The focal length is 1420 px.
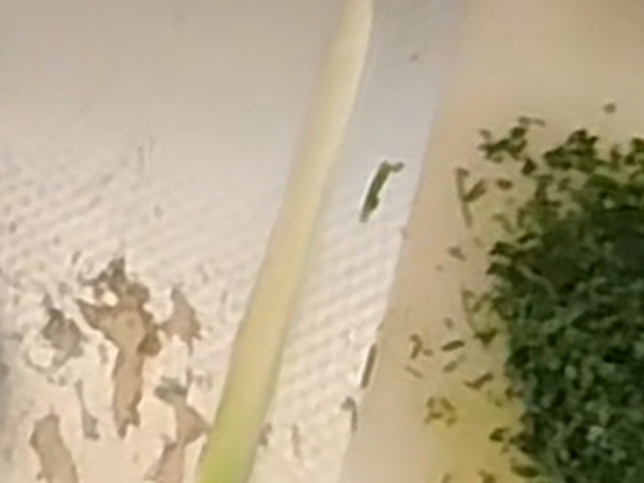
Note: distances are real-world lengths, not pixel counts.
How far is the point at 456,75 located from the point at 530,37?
0.046m

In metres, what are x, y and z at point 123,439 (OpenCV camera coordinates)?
(-0.098, 0.098, 0.696)

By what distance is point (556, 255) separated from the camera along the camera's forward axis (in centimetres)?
74.3

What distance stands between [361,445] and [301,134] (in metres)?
0.178

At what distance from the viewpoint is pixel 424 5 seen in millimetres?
832

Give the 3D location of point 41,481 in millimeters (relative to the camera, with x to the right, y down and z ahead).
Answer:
(-136, 117, 679)

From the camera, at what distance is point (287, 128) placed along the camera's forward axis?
782 mm

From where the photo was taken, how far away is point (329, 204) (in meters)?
0.767

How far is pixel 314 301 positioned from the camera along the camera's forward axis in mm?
743

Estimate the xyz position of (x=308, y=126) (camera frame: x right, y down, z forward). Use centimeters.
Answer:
(-0.8, -6.4, 78.2)

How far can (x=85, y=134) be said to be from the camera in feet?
2.525

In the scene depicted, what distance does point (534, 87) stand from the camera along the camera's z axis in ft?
2.626

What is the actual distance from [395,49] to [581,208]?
0.473ft

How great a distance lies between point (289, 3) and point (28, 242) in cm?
21.0

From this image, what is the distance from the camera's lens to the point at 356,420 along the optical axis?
71.7 centimetres

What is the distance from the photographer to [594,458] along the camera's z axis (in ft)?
2.250
